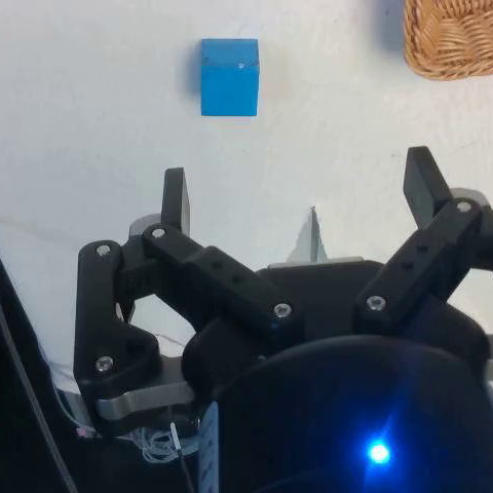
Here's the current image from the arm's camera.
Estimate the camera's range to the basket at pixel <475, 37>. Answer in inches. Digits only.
20.4
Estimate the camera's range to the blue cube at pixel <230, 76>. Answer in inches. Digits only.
20.8
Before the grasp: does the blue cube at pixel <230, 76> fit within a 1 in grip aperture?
No.
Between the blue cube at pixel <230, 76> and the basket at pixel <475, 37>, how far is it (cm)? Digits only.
20.3
